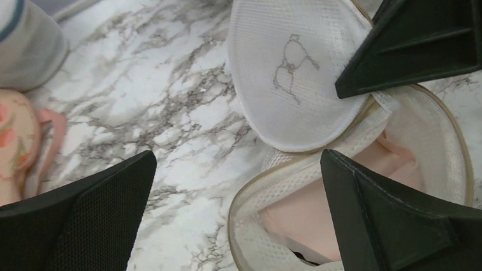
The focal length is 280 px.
Horizontally, is the pale pink bra at column 296, row 218 to the left or right of the gripper in the frame?
Right.

In the image, does the pale pink bra at column 296, row 218 appear up or down from the laundry bag at column 301, row 21?
Down.

On which side of the laundry bag at column 301, row 21 does the gripper appear in the picture, right or left?
Left.

